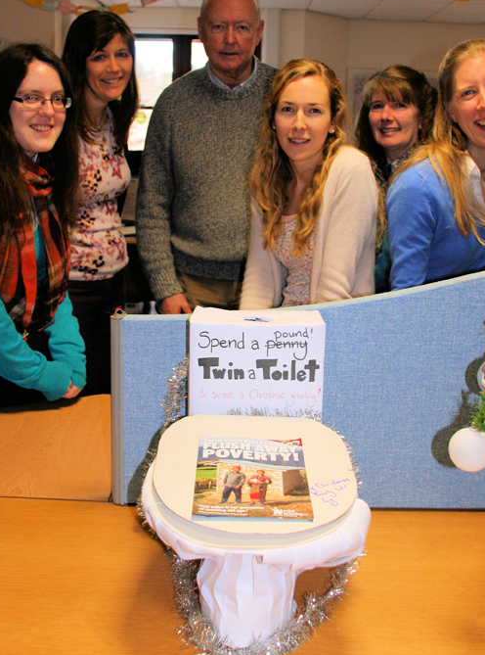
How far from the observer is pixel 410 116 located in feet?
6.79

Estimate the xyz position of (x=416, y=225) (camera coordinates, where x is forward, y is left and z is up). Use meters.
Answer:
(1.33, -0.36, 0.21)

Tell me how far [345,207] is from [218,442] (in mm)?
796

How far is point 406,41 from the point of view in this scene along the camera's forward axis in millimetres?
7691

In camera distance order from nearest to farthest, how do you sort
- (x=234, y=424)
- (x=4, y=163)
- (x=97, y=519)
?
(x=234, y=424) < (x=97, y=519) < (x=4, y=163)

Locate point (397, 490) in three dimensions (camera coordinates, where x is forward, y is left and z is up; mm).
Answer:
(1119, -271, -284)

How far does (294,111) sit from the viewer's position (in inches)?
61.2

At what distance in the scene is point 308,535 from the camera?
0.70 metres

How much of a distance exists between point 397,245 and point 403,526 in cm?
58

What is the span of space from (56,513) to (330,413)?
1.63 feet

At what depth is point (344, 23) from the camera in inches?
295

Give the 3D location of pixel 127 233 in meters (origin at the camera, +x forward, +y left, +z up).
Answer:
(3.91, 0.72, 0.58)

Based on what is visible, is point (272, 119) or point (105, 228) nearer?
point (272, 119)

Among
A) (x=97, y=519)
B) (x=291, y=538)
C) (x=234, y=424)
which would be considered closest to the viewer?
(x=291, y=538)

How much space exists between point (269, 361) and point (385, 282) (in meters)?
0.98

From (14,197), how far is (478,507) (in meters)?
1.15

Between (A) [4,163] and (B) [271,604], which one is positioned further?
(A) [4,163]

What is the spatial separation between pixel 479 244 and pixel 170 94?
1.12 metres

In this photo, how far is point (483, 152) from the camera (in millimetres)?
1456

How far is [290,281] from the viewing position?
5.21ft

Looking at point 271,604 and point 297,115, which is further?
point 297,115

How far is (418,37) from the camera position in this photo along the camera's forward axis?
25.2ft

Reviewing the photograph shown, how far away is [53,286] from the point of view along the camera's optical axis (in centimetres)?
159
